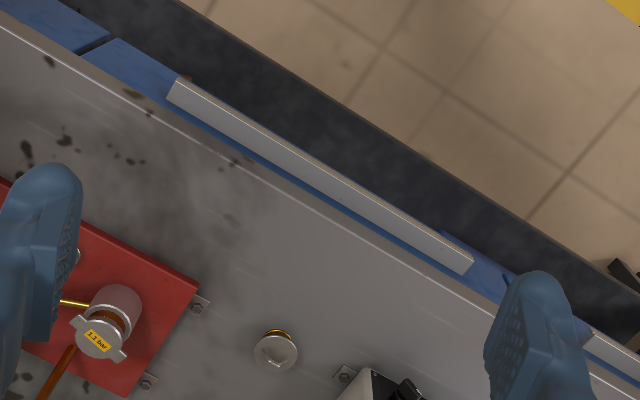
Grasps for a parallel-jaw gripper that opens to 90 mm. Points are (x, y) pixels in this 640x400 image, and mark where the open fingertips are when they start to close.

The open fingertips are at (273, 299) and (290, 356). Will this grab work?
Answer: No

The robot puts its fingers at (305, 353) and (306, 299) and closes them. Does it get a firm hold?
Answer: No

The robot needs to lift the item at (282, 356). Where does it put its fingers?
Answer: [[246, 345], [306, 352]]

